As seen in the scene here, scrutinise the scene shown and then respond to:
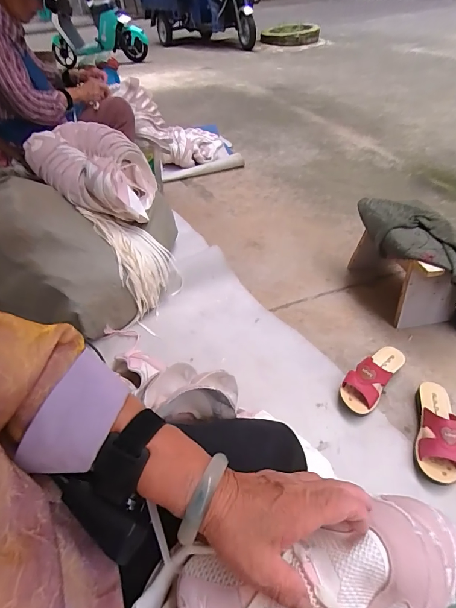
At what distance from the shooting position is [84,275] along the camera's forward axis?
2.930 ft

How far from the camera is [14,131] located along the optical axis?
3.631 ft

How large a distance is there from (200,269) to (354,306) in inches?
19.84

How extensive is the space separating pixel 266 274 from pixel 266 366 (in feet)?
1.266

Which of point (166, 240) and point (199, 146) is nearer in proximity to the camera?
point (166, 240)

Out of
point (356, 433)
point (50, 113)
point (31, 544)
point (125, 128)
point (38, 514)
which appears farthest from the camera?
point (125, 128)

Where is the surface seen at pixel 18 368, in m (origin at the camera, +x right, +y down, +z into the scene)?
(-0.155, 0.047, 0.248)

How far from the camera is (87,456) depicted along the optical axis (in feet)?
0.837

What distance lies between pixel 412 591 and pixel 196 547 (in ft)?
0.533

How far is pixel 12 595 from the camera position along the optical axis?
0.589 feet

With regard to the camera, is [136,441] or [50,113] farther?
[50,113]

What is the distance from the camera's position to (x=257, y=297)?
1.093 metres

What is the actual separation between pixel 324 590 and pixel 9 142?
4.680ft

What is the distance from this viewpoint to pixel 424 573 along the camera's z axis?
0.883 ft

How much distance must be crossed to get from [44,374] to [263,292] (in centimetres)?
89.1

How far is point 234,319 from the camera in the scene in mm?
1034

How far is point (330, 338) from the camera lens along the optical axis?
98.8 centimetres

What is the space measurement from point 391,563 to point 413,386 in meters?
0.701

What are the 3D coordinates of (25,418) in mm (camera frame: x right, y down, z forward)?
(-155, 86, 257)

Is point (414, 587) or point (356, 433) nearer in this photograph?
point (414, 587)

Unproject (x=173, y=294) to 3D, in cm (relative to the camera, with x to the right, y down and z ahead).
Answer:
(-18.1, -3.6, 110.5)

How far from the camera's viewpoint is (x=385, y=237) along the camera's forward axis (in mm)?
948

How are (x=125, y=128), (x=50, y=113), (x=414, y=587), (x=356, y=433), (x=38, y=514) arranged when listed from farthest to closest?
(x=125, y=128)
(x=50, y=113)
(x=356, y=433)
(x=414, y=587)
(x=38, y=514)
